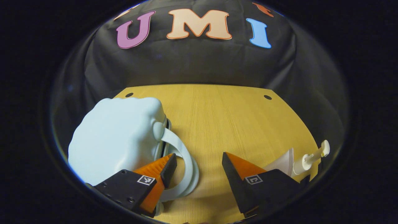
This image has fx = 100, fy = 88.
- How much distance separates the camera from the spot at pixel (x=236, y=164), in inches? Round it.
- 4 in
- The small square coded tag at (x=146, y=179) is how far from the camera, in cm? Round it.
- 6 cm
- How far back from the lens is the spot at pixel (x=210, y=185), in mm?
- 169 mm
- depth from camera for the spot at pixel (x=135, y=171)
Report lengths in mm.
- 78 mm
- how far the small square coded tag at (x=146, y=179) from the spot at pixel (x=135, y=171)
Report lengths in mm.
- 31 mm
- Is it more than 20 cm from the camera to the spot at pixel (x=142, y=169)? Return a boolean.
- false
